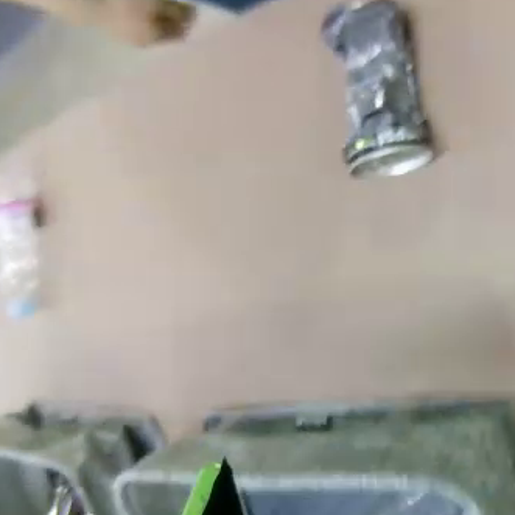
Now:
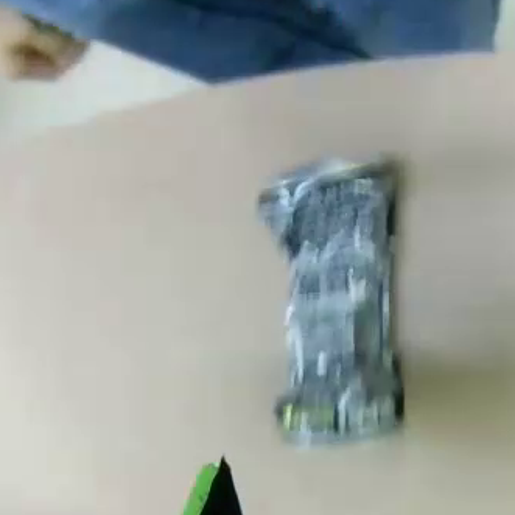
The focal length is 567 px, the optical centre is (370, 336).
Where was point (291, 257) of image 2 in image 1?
[344, 60]
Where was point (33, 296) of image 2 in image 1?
[180, 156]
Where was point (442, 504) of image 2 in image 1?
[475, 225]
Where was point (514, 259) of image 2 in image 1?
[493, 45]
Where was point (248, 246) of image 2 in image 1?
[325, 79]
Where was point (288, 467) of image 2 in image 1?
[366, 222]
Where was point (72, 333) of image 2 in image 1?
[211, 172]
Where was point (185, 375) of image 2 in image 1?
[292, 175]
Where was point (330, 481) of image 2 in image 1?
[396, 225]
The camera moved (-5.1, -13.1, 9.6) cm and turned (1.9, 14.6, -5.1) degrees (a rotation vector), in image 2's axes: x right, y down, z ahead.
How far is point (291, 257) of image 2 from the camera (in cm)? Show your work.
Match in image 1: (344, 60)
Lens distortion: too large to triangulate
Depth ~ 21.3 cm
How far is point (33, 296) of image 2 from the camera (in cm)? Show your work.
Match in image 1: (180, 156)
Lens distortion: too large to triangulate
Depth ~ 29.6 cm
